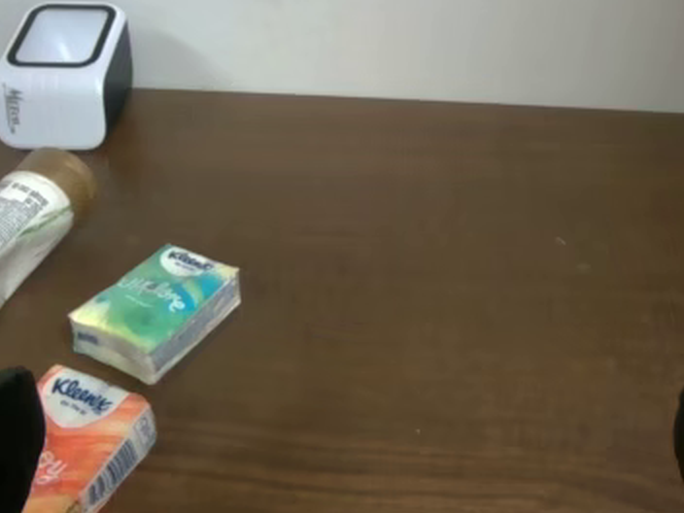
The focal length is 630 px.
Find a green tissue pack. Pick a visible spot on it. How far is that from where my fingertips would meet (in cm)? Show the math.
Where the fingertips would meet: pixel (350, 404), depth ≈ 9.5 cm
Green tissue pack: pixel (138, 327), depth ≈ 30.4 cm
Ahead = object depth − fingertip depth = 30.4 − 9.5 = 20.9 cm
Right of the fingertips ≈ -10.3 cm
Down from the fingertips ≈ 4.0 cm
Straight-line distance = √(ahead² + right² + down²) = √(20.9² + (-10.3)² + 4.0²) = 23.6 cm
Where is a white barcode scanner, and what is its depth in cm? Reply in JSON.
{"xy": [61, 80], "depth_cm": 48.9}
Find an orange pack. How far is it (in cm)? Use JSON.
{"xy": [100, 418], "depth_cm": 26.3}
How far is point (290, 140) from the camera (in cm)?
54.6
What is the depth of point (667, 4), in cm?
58.0
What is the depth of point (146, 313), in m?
0.311
